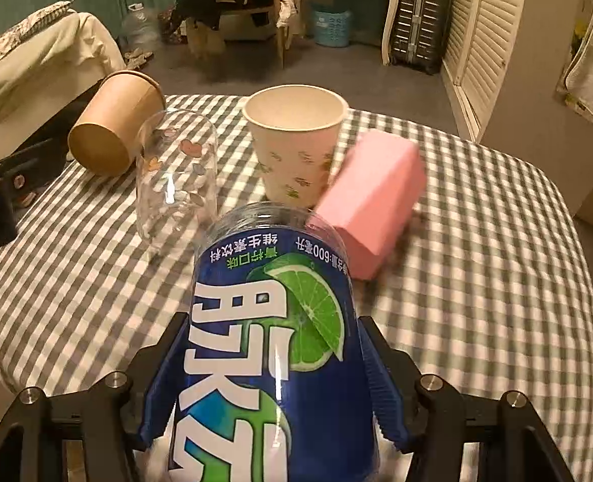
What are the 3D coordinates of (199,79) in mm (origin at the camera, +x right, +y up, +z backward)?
(-551, 946, -1589)

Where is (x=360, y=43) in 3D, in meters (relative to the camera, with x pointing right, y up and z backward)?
(0.526, 1.533, -2.058)

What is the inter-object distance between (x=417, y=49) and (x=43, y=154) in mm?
2191

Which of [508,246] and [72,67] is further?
[72,67]

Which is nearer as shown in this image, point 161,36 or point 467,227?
point 467,227

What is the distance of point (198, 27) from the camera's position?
1.420m

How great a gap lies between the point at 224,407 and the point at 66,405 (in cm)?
4.5

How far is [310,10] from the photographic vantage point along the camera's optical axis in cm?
192.2

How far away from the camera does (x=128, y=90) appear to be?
9.82 inches

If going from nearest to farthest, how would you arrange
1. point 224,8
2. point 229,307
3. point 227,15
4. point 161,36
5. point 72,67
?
point 229,307 < point 72,67 < point 224,8 < point 227,15 < point 161,36

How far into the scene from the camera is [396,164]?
198mm

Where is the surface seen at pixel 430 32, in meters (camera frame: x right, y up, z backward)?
(0.885, 1.324, -1.539)

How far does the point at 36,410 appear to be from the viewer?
1.93 inches

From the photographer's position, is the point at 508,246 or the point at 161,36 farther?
the point at 161,36

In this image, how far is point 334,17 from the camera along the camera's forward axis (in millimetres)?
1805

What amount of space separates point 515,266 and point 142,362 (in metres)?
0.269

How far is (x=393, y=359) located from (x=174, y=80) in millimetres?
1969

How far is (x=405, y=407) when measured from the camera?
2.67 inches

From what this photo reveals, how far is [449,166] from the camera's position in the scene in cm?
29.1

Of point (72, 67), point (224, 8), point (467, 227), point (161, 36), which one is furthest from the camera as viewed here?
point (161, 36)

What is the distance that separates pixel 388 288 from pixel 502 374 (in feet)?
0.344

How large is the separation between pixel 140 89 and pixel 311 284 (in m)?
0.280

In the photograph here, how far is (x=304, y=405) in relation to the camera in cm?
7.4
